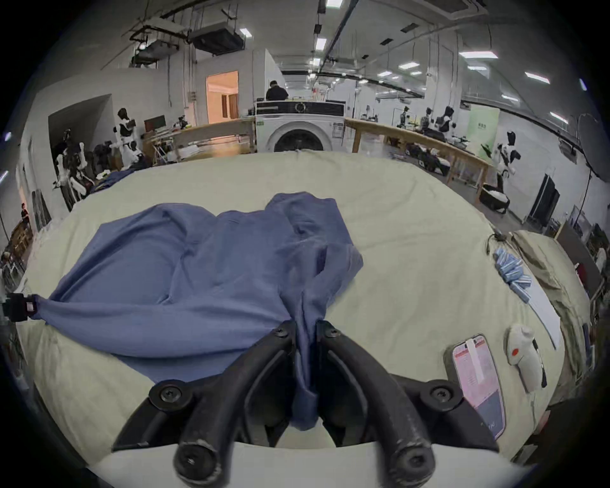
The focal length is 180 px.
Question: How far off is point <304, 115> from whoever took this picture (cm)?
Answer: 98.1

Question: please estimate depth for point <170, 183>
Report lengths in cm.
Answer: 49.6

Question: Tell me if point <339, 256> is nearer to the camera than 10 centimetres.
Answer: no

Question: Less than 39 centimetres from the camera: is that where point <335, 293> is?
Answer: yes

